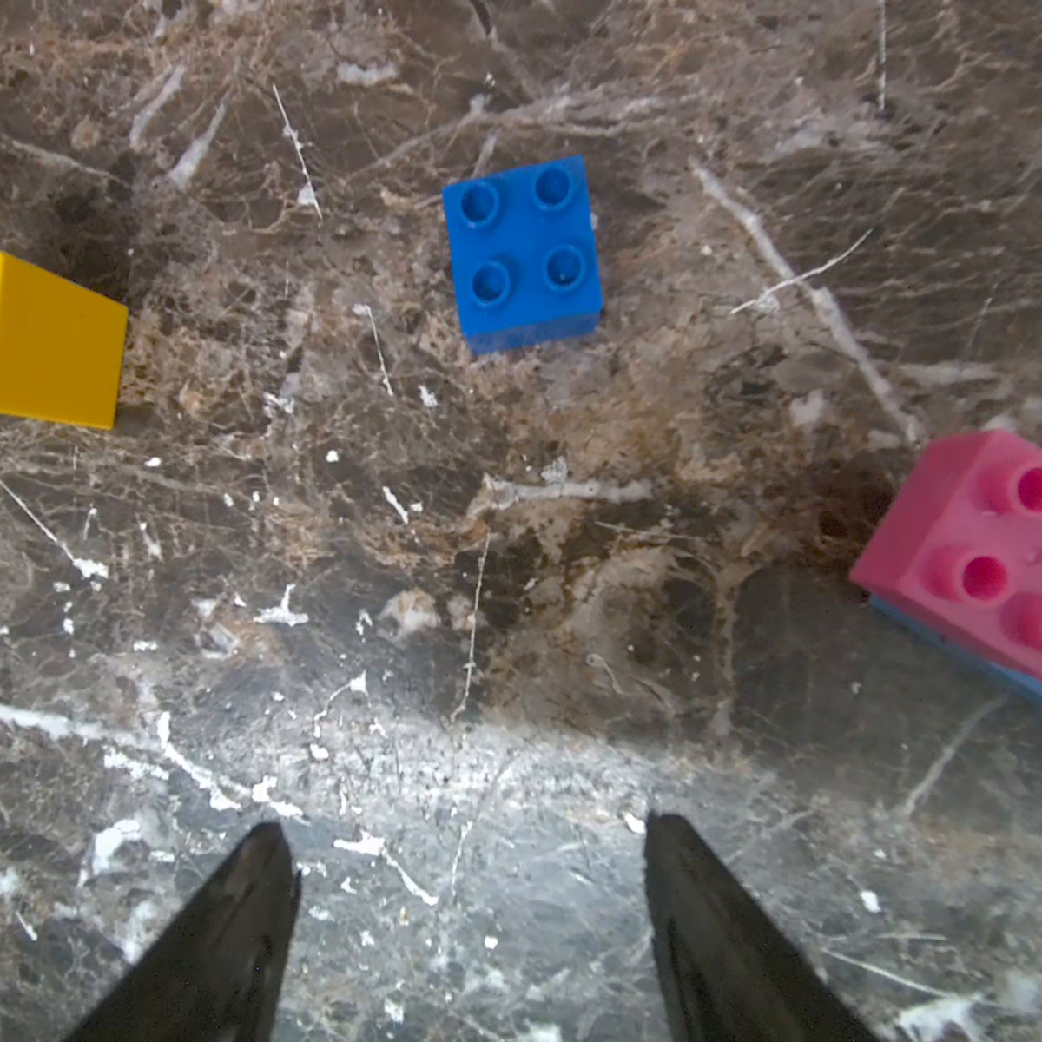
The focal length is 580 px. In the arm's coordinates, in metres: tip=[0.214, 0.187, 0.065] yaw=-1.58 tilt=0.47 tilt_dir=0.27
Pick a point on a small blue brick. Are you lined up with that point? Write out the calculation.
Small blue brick: at (520, 214)
Where the gripper would land: (503, 723)
Gap right in the picture ≈ 0.005 m
Gap up in the picture ≈ 0.112 m
Picture right, in the arm's axes = (cos(yaw), sin(yaw)) = (cos(-1.58), sin(-1.58)) = (-0.009, -1.000)
Picture up, in the arm's axes = (-sin(yaw), cos(yaw)) = (1.000, -0.009)
Move = gap right × picture right + gap up × picture up = 0.005 × (-0.009, -1.000) + 0.112 × (1.000, -0.009) = (0.112, -0.006) m
Goal = tip + move = (0.214, 0.187) + (0.112, -0.006) = (0.326, 0.181) m
Distance to move = √(0.112² + (-0.006)²) = 0.112 m
Lined up (within 0.02 m)? 0.112 ≥ 0.02, so no
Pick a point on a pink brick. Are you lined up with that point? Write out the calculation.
Pink brick: at (1012, 551)
Where the gripper would land: (503, 723)
Gap right in the picture ≈ 0.093 m
Gap up in the picture ≈ 0.046 m
Picture right, in the arm's axes = (cos(yaw), sin(yaw)) = (cos(-1.58), sin(-1.58)) = (-0.009, -1.000)
Picture up, in the arm's axes = (-sin(yaw), cos(yaw)) = (1.000, -0.009)
Move = gap right × picture right + gap up × picture up = 0.093 × (-0.009, -1.000) + 0.046 × (1.000, -0.009) = (0.045, -0.093) m
Goal = tip + move = (0.214, 0.187) + (0.045, -0.093) = (0.259, 0.094) m
Distance to move = √(0.045² + (-0.093)²) = 0.103 m
Lined up (within 0.02 m)? 0.103 ≥ 0.02, so no
